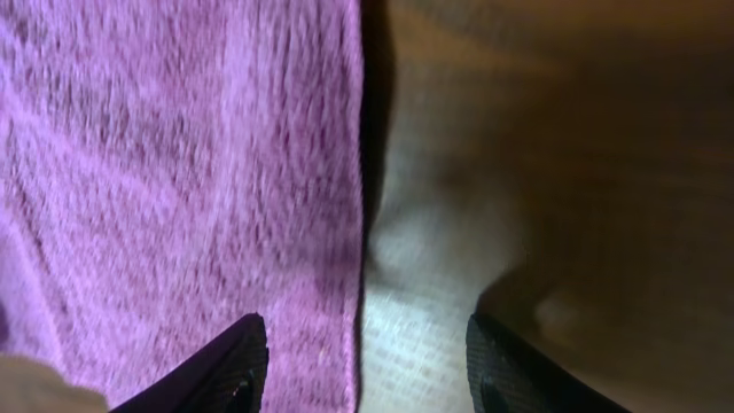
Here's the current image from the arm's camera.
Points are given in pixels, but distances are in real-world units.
- direct distance the spot at pixel (270, 335)–the spot at pixel (466, 244): 7.4 centimeters
- line length the spot at pixel (275, 267) to the spot at pixel (359, 355): 3.7 centimeters
- shallower of the spot at pixel (359, 355) and the spot at pixel (428, 143): the spot at pixel (428, 143)
- the spot at pixel (270, 335) camera depth: 12.5 centimeters
- deeper object, the spot at pixel (275, 267) vs the spot at pixel (466, 244): the spot at pixel (275, 267)
